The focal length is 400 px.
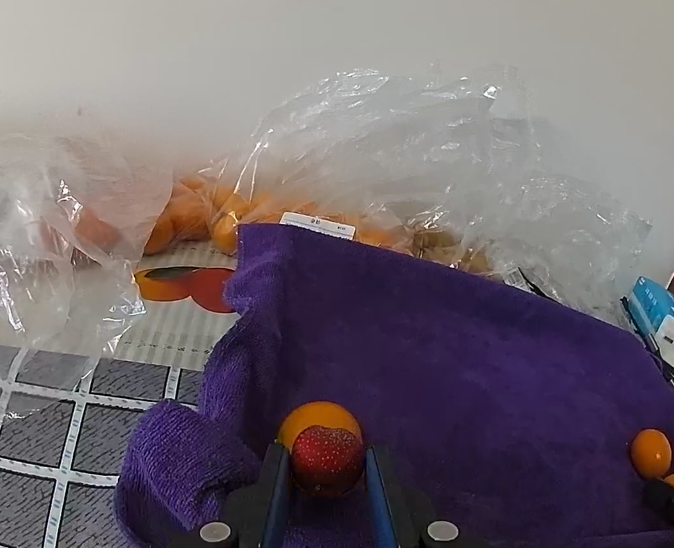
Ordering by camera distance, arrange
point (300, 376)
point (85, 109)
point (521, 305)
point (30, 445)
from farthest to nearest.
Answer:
point (85, 109) > point (521, 305) > point (300, 376) > point (30, 445)

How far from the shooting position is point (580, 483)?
17.3 centimetres

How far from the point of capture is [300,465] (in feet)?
0.342

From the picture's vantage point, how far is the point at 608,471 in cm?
18.4

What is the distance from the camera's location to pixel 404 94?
286 mm

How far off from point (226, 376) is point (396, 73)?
0.320 meters

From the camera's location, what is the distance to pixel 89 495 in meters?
0.114

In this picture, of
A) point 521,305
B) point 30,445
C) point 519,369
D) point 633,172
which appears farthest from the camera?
point 633,172

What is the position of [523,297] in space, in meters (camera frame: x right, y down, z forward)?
(0.146, 0.013, 0.286)

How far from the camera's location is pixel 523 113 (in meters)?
0.367

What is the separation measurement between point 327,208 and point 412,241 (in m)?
0.075

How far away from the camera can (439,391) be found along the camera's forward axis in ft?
0.699

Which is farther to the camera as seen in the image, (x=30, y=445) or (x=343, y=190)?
(x=343, y=190)

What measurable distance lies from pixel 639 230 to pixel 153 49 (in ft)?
1.629

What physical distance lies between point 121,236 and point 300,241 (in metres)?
0.113

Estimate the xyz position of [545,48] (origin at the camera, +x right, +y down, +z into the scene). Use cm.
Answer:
(21.9, -25.6, 33.3)

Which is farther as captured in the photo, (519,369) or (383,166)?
(383,166)

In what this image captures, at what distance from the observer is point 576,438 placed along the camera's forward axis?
0.204 m

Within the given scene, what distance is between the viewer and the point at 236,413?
0.434 ft

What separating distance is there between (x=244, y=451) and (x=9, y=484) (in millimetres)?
108

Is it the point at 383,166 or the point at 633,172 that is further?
the point at 633,172

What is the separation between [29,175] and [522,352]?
0.369m

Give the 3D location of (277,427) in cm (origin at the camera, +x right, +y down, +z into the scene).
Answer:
(-2.5, 6.5, 15.7)
